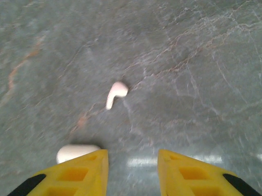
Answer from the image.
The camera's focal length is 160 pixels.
how much do we translate the arm in the plane normal to the approach direction to target the loose earbud at column 116, row 93
Answer in inches. -> left 0.7 inches, up 0.2 inches
How far is the white case at column 75, row 152 from my fingertips in inches? -> roughly 4.4 inches
What is the depth gap between the gripper fingertips and the loose earbud at column 116, row 93, along the approach direction only in inches? -> roughly 3.0 inches
